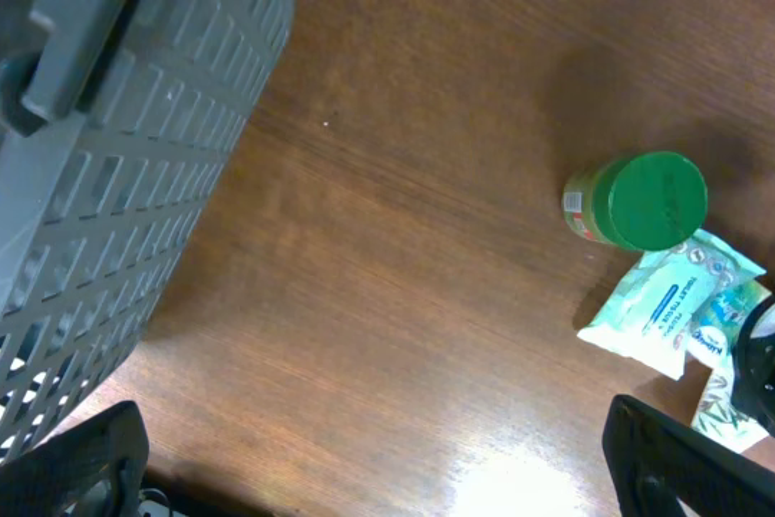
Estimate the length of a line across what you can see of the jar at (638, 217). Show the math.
Physical size ≈ 6.2 cm
Opposite edges: (626, 158), (645, 250)
Size in the image = √((645 - 626)² + (250 - 158)²) = 94 px
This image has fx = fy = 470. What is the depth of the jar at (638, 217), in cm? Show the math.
Depth = focal length · physical size / size in the image = 470 · 6.2 / 94 = 31.0 cm
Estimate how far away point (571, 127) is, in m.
0.380
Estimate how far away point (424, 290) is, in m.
0.398
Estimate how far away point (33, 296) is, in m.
0.176
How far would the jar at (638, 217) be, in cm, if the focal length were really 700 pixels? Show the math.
Depth = focal length · physical size / size in the image = 700 · 6.2 / 94 = 46.2 cm
